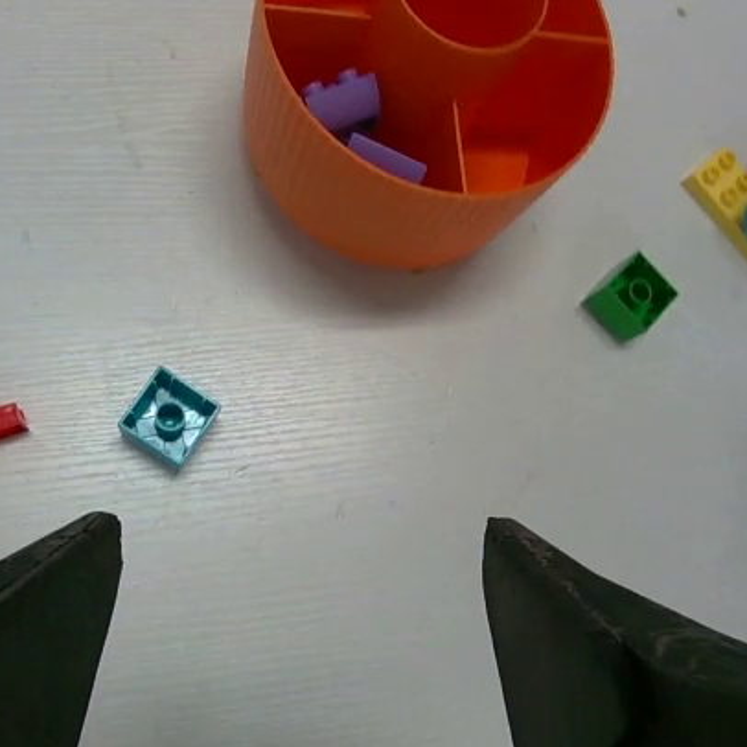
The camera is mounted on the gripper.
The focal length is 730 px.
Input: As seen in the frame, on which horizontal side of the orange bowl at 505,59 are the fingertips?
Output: left
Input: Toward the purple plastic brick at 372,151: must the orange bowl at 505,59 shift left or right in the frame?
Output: left
